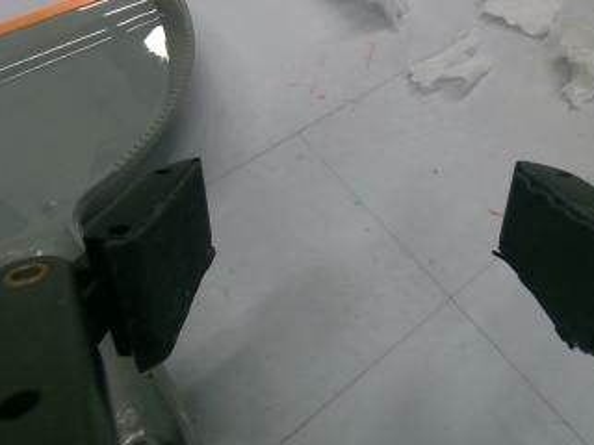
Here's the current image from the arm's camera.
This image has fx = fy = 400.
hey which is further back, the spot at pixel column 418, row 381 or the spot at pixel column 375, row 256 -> The spot at pixel column 375, row 256
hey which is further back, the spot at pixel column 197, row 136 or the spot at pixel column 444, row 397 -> The spot at pixel column 197, row 136
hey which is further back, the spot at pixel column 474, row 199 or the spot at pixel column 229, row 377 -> The spot at pixel column 474, row 199
